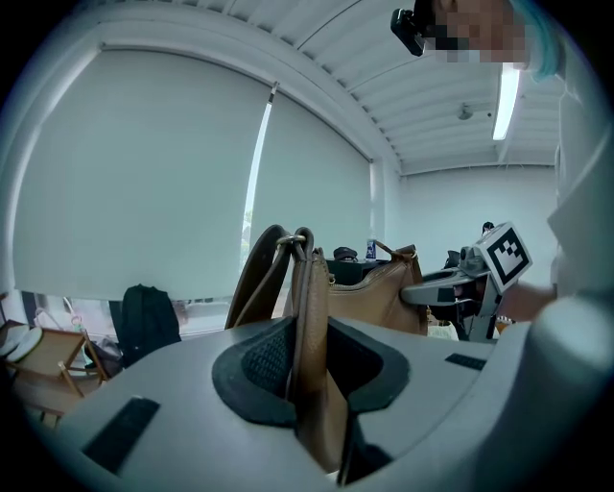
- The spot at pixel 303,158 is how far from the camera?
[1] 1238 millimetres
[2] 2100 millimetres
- 1
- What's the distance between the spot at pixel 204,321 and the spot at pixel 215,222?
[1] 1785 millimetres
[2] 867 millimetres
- 2
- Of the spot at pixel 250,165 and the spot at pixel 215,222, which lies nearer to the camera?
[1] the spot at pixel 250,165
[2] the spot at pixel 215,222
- 2
